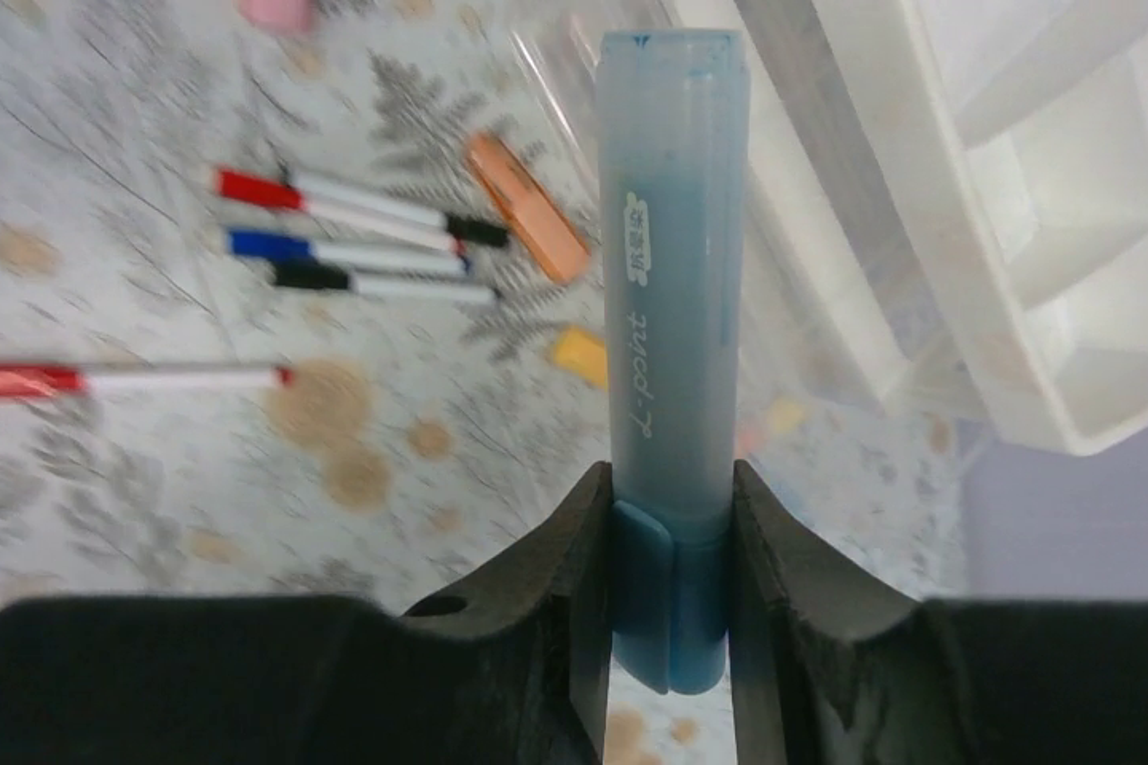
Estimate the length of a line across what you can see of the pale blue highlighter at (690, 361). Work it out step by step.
Physical size ≈ 2.0 cm
Edges: (609, 361), (737, 361)
Size in the image = 737 - 609 = 128 px
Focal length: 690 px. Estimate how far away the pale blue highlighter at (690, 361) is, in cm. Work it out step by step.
Distance from the camera = focal length · physical size / size in the image = 690 · 2.0 / 128 = 10.8 cm
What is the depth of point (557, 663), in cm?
7.1
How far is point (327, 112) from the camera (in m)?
0.309
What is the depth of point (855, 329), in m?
0.308
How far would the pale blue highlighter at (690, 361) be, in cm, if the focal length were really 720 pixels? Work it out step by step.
Distance from the camera = focal length · physical size / size in the image = 720 · 2.0 / 128 = 11.2 cm
